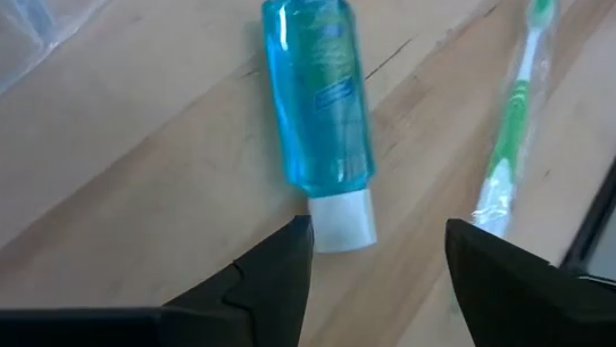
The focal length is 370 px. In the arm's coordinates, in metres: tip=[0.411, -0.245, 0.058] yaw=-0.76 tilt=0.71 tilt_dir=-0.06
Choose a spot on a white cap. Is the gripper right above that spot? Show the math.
White cap: at (341, 212)
Where the gripper would land: (348, 229)
Offset right in the image ≈ -0.003 m
Offset up in the image ≈ 0.006 m
Image right, in the arm's axes = (cos(yaw), sin(yaw)) = (cos(-0.76), sin(-0.76)) = (0.725, -0.689)
Image up, in the arm's axes = (-sin(yaw), cos(yaw)) = (0.689, 0.725)
Move = offset right × image right + offset up × image up = -0.003 × (0.725, -0.689) + 0.006 × (0.689, 0.725) = (0.002, 0.006) m
Goal = tip + move = (0.411, -0.245) + (0.002, 0.006) = (0.413, -0.239) m
Length of the move = √(0.002² + 0.006²) = 0.006 m
Lined up (within 0.02 m)? 0.006 < 0.02, so yes
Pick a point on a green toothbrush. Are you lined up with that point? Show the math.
Green toothbrush: at (491, 215)
Where the gripper would land: (348, 229)
Offset right in the image ≈ 0.082 m
Offset up in the image ≈ 0.002 m
Image right, in the arm's axes = (cos(yaw), sin(yaw)) = (cos(-0.76), sin(-0.76)) = (0.725, -0.689)
Image up, in the arm's axes = (-sin(yaw), cos(yaw)) = (0.689, 0.725)
Move = offset right × image right + offset up × image up = 0.082 × (0.725, -0.689) + 0.002 × (0.689, 0.725) = (0.061, -0.055) m
Goal = tip + move = (0.411, -0.245) + (0.061, -0.055) = (0.472, -0.300) m
Length of the move = √(0.061² + (-0.055)²) = 0.082 m
Lined up (within 0.02 m)? 0.082 ≥ 0.02, so no
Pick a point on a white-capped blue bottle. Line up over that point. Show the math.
White-capped blue bottle: at (309, 24)
Where the gripper would land: (348, 229)
Offset right in the image ≈ -0.014 m
Offset up in the image ≈ 0.068 m
Image right, in the arm's axes = (cos(yaw), sin(yaw)) = (cos(-0.76), sin(-0.76)) = (0.725, -0.689)
Image up, in the arm's axes = (-sin(yaw), cos(yaw)) = (0.689, 0.725)
Move = offset right × image right + offset up × image up = -0.014 × (0.725, -0.689) + 0.068 × (0.689, 0.725) = (0.037, 0.059) m
Goal = tip + move = (0.411, -0.245) + (0.037, 0.059) = (0.448, -0.186) m
Length of the move = √(0.037² + 0.059²) = 0.070 m
Lined up before moving (within 0.02 m)? 0.070 ≥ 0.02, so no
